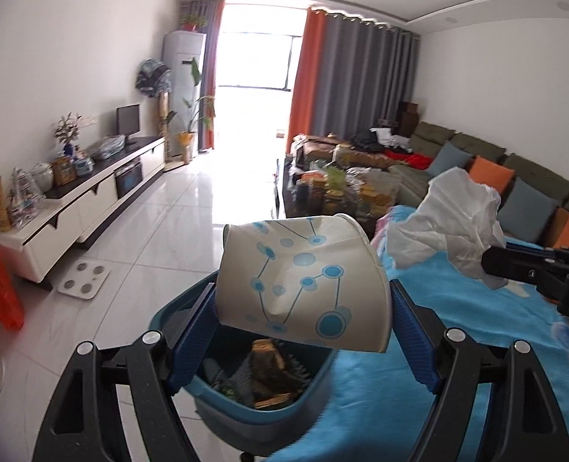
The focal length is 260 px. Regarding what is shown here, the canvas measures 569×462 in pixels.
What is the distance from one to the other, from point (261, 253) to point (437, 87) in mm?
3651

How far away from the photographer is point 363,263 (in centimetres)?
11.8

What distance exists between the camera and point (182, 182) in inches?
97.17

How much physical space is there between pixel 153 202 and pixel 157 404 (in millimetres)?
2262

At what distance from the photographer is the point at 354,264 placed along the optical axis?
0.118m

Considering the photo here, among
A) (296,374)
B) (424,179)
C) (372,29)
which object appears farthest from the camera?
(372,29)

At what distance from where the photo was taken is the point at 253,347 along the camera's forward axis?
1.166 ft

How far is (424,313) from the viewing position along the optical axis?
0.082m

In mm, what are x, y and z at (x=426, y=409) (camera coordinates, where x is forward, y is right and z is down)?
(143, 109, 146)

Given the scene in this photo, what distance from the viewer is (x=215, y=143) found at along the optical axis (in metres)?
3.566

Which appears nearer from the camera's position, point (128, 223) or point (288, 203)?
point (288, 203)

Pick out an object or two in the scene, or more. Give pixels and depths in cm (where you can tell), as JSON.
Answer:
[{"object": "teal trash bin", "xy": [258, 402], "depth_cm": 32.0}, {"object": "tissue", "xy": [449, 223], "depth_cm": 15.7}, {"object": "white scale", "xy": [83, 282]}, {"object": "cluttered coffee table", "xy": [333, 189], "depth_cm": 118.7}, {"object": "crushed white paper cup", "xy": [303, 282], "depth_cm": 11.3}, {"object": "TV cabinet", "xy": [83, 207], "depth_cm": 123.9}]

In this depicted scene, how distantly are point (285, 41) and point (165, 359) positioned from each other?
3.964 metres

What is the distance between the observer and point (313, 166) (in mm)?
1775

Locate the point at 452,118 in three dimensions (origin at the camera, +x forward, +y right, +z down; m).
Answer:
(2.307, 1.963, -1.308)

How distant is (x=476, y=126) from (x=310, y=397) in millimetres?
2892

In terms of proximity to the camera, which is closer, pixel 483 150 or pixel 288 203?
pixel 288 203

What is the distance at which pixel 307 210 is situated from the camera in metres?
1.200
